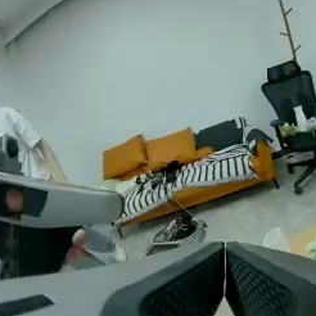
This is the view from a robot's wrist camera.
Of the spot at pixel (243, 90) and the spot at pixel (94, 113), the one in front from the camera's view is the spot at pixel (243, 90).
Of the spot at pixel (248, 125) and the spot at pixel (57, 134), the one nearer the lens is the spot at pixel (248, 125).
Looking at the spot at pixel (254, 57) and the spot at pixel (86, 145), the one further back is the spot at pixel (86, 145).
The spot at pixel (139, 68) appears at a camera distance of 2.09 metres.
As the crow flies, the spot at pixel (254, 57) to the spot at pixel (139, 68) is 1.27 metres.
